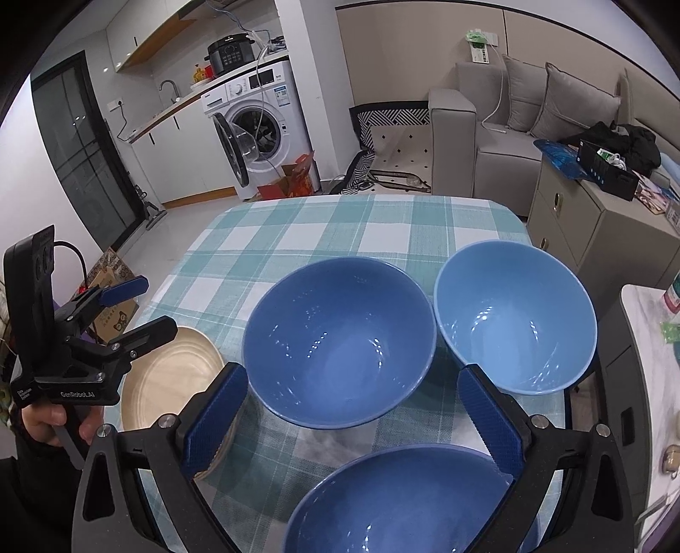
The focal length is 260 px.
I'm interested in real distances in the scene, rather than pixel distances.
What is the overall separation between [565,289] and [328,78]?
4.754ft

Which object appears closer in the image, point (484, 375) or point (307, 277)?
point (484, 375)

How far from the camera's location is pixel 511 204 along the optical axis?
95.5 cm

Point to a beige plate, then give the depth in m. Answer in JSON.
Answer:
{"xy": [166, 379], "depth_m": 0.282}

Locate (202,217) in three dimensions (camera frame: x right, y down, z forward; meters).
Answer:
(-1.121, -0.574, 1.665)

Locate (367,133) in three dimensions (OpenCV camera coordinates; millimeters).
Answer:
(108, -1126, 1577)

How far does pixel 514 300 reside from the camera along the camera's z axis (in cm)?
25.3

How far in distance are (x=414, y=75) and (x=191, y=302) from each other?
1.727 meters

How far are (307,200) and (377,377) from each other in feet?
1.379

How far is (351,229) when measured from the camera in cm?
43.8

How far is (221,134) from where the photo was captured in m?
1.176

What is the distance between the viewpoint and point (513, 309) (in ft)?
0.834

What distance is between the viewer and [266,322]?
24.5 centimetres

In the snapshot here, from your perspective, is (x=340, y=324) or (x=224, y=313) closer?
(x=340, y=324)

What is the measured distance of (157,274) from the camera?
1319 mm

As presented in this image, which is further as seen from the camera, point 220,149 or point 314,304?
point 220,149

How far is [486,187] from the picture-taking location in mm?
946

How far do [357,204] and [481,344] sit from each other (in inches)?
13.87

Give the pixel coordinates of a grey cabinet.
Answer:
(595,230)
